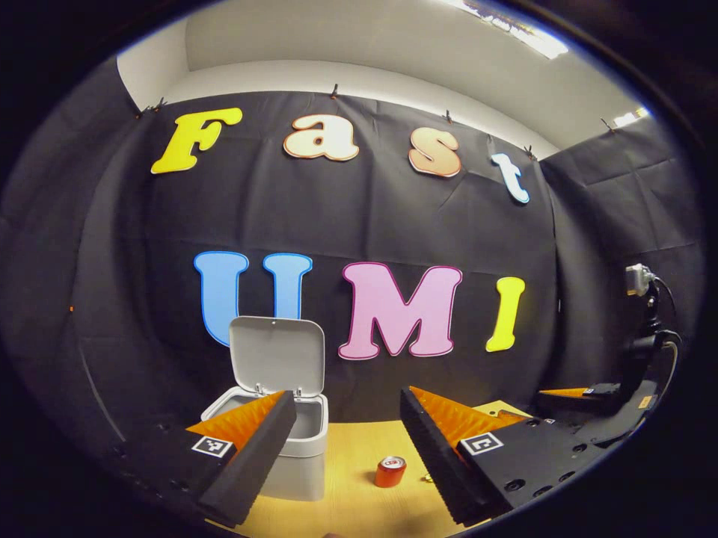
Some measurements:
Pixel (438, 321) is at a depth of 68cm.
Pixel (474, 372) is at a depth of 72cm.
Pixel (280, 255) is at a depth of 61cm.
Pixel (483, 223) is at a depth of 70cm.
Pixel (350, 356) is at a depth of 65cm.
